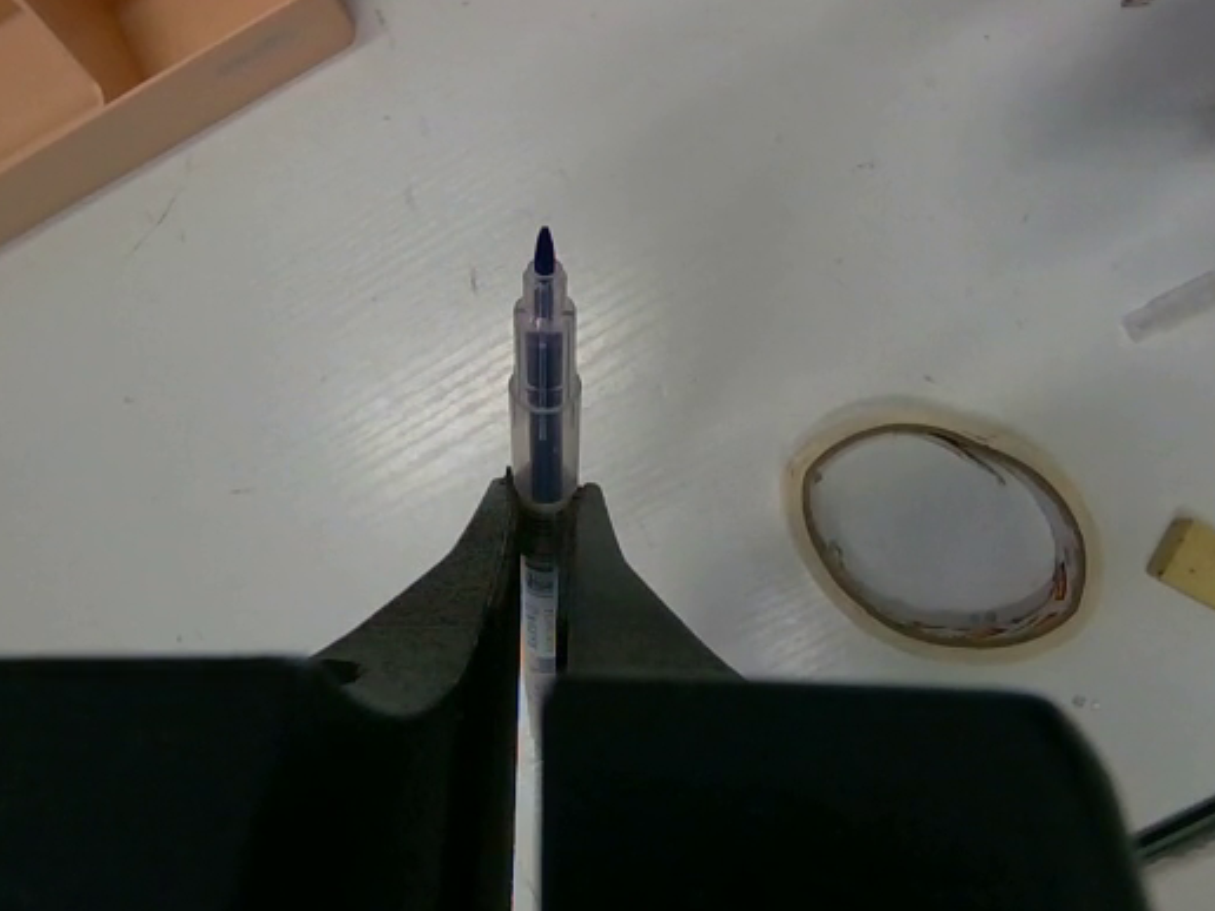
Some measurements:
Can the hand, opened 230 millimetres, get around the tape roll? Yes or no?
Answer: yes
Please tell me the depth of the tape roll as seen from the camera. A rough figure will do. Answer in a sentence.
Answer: Relative to the camera, the tape roll sits at a depth of 301 millimetres.
